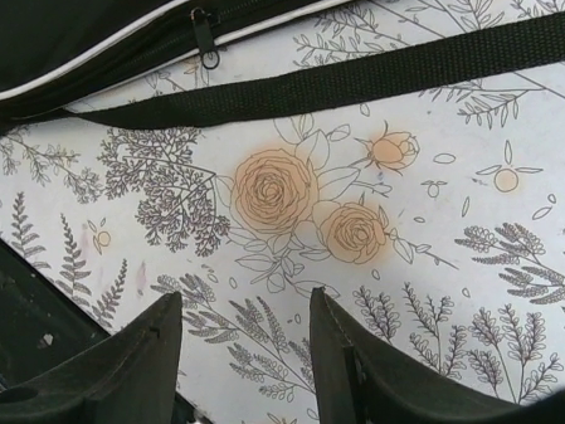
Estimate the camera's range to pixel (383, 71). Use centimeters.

Looks like 21.9 cm.

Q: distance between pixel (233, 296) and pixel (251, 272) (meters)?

The distance is about 0.014 m.

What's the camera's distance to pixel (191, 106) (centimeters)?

23.7 cm from the camera.

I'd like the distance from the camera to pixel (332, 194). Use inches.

Its depth is about 8.8 in.

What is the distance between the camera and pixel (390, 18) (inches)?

About 8.6 in.

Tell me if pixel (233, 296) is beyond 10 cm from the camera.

yes

